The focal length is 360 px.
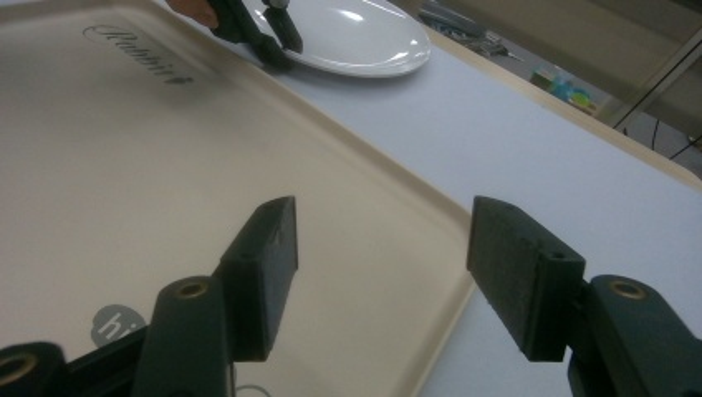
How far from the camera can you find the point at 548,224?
0.271m

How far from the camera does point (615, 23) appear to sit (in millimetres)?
1276

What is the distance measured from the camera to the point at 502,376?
7.28 inches

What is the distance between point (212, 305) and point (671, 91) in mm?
1712

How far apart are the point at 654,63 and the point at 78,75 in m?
1.669

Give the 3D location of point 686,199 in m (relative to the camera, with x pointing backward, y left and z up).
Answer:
(-0.345, -0.324, -0.001)

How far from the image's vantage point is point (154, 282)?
17.1 cm

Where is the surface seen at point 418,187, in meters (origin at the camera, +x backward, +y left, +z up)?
(-0.244, -0.046, 0.007)

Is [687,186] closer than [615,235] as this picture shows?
No

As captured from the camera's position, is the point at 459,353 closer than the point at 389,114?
Yes

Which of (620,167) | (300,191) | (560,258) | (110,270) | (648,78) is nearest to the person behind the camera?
(560,258)

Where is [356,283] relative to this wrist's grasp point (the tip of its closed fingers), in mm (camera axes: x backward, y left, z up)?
(-85, 5, -40)

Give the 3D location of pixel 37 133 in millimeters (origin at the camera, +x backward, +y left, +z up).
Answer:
(-209, 183, 38)

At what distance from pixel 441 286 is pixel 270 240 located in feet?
0.507

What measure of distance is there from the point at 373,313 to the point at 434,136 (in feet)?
0.573

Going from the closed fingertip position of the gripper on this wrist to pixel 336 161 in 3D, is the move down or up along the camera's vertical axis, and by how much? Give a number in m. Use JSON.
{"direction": "up", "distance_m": 0.033}

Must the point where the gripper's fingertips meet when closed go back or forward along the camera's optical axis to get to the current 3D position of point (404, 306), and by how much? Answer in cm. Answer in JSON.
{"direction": "forward", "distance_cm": 8.3}

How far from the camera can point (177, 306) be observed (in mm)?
62

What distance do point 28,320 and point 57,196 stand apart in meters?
0.067

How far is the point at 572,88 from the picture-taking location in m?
2.073

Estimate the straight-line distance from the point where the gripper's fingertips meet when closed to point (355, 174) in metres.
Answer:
0.140

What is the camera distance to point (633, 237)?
0.940 feet

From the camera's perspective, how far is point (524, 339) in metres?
0.075

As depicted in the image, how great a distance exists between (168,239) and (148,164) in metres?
0.056

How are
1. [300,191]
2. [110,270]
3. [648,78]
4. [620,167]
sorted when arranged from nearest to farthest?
[110,270] < [300,191] < [620,167] < [648,78]

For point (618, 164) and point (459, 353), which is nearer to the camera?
point (459, 353)

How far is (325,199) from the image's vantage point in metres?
0.231
